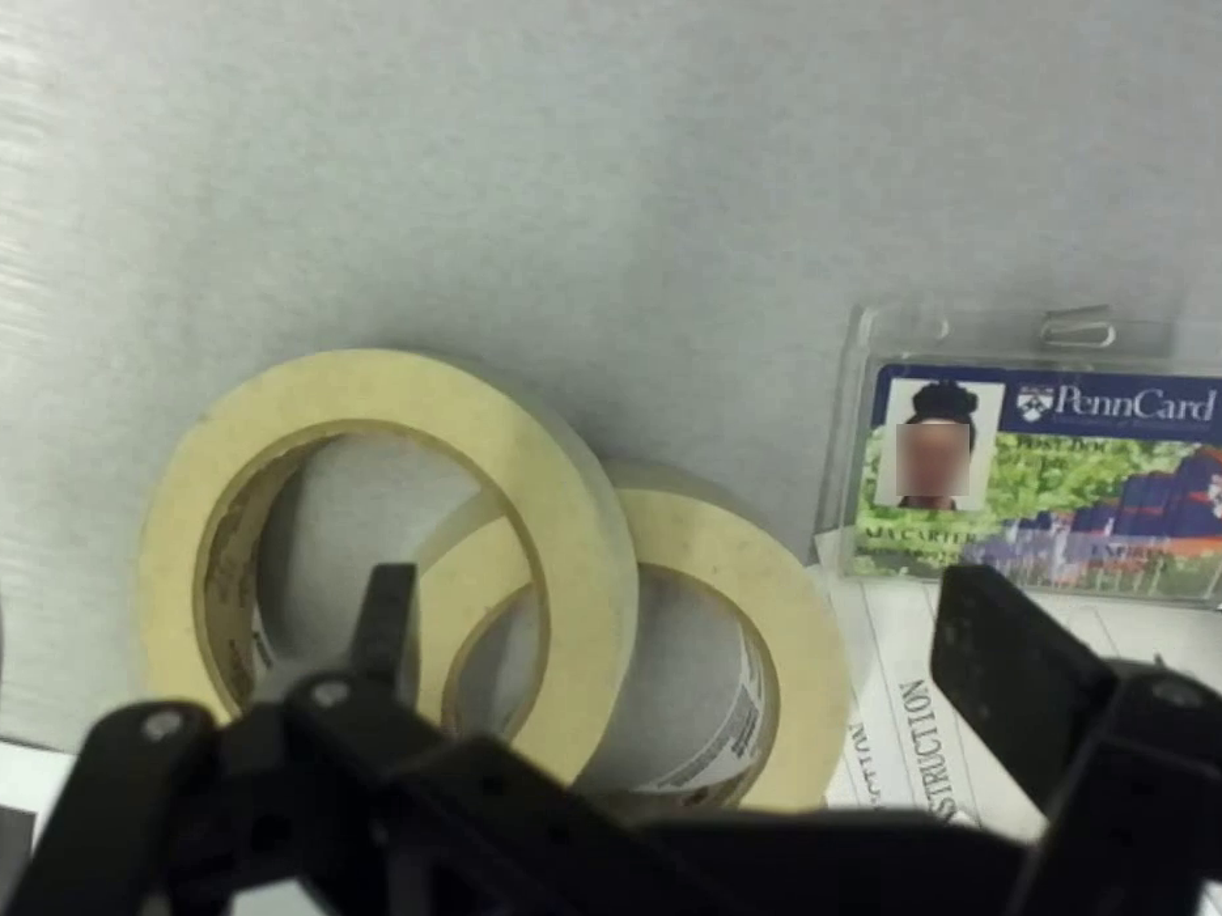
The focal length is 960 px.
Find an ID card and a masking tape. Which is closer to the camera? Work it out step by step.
ID card: at (1055, 475), depth ~ 22.8 cm
Masking tape: at (334, 394), depth ~ 19.8 cm
Depths: 19.8 < 22.8
Closer to the camera: masking tape
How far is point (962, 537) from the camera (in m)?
0.235
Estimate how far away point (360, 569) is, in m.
0.250
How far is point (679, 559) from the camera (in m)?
0.216
